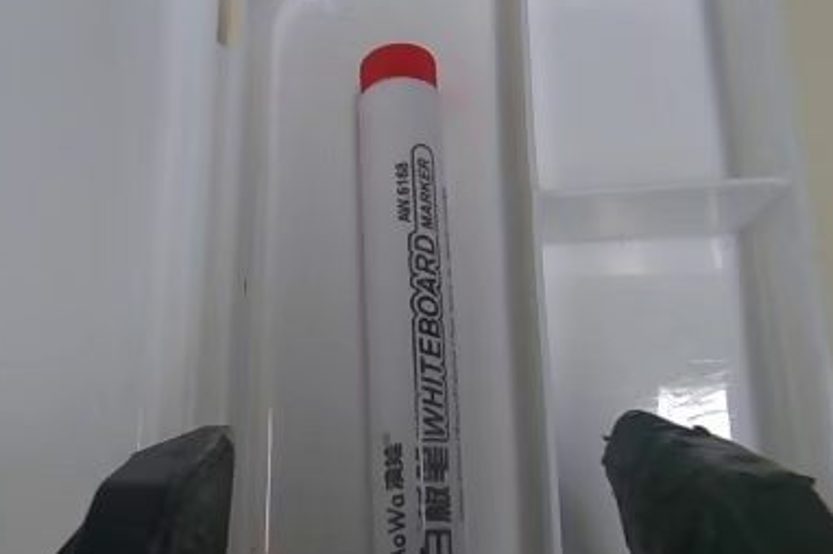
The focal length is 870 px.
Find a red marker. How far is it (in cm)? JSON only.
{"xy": [411, 341], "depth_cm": 13.4}
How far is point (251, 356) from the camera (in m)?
0.14
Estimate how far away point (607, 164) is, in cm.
14.8
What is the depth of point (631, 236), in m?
0.14
